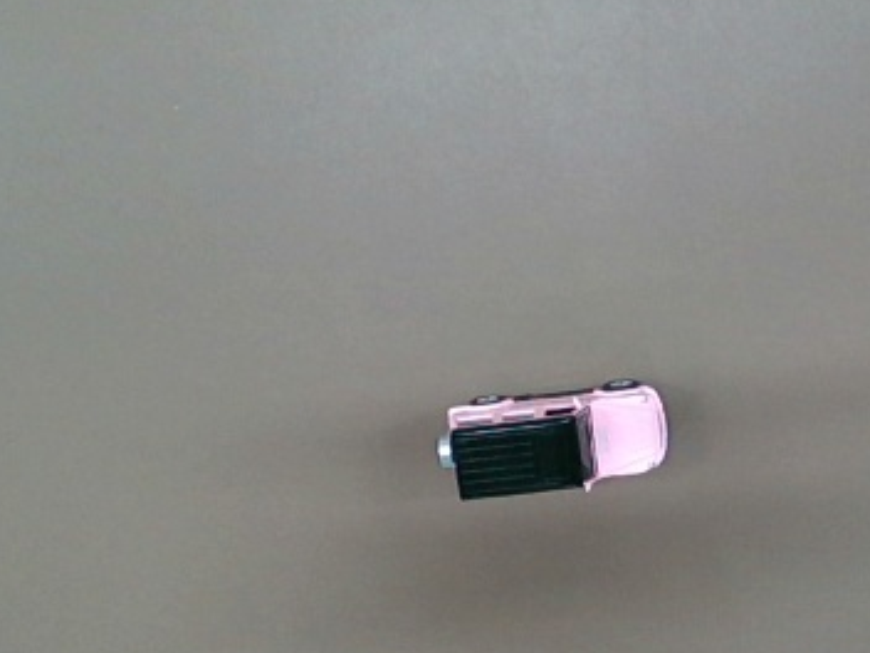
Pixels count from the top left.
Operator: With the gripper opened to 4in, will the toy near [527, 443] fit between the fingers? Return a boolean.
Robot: true
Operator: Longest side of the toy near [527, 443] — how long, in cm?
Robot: 13.1cm
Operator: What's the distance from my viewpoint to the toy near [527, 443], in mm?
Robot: 530mm
